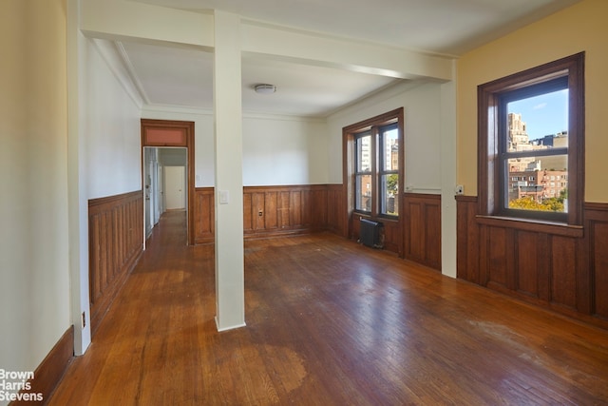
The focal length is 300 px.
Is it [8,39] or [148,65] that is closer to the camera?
[8,39]

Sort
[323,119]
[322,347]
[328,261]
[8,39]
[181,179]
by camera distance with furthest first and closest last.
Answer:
[181,179] → [323,119] → [328,261] → [322,347] → [8,39]

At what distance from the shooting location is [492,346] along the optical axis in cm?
222

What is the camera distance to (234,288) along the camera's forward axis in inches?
102

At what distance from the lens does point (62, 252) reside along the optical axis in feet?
6.64

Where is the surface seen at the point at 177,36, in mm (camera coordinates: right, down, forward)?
(-1042, -1366, 2465)

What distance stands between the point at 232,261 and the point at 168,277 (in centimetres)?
183

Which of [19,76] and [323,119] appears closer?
[19,76]

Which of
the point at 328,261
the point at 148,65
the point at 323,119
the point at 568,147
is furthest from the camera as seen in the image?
the point at 323,119

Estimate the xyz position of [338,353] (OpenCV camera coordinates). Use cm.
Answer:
(25, 108, 216)

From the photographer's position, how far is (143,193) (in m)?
5.59

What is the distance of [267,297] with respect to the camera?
322 cm

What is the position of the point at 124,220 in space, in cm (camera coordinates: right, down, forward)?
(-231, 22, 387)

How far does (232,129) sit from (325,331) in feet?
6.09

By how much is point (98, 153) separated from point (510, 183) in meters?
4.23

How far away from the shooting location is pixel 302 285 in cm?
356

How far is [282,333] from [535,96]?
333 centimetres

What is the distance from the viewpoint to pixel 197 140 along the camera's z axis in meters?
6.00

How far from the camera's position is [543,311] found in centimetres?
280

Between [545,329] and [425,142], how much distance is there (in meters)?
2.61

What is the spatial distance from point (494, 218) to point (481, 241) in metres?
0.32

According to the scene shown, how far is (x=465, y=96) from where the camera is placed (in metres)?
3.53

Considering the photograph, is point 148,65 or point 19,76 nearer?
point 19,76
